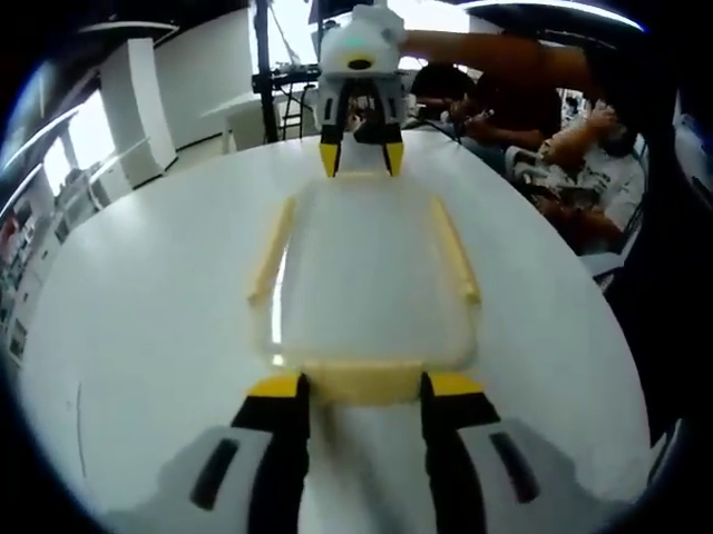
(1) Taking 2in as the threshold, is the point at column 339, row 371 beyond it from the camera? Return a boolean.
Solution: true
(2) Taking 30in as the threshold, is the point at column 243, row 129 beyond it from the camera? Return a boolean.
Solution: true
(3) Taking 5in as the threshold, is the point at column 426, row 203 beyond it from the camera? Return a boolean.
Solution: true
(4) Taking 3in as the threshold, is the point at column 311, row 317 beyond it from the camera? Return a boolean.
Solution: true
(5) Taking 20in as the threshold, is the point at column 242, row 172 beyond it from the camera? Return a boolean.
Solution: false
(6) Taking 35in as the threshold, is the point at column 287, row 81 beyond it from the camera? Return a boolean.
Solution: false
